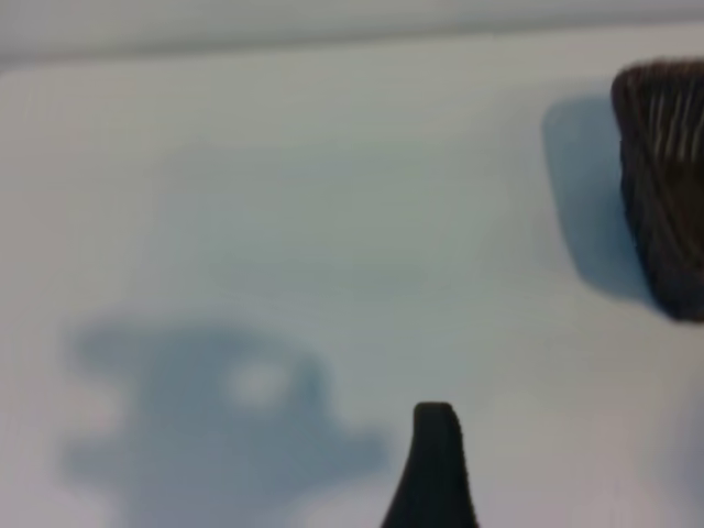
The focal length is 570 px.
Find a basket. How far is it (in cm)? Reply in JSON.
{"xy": [664, 187], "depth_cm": 37.9}
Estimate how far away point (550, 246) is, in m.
0.424
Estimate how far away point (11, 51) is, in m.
0.545
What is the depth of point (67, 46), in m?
0.545
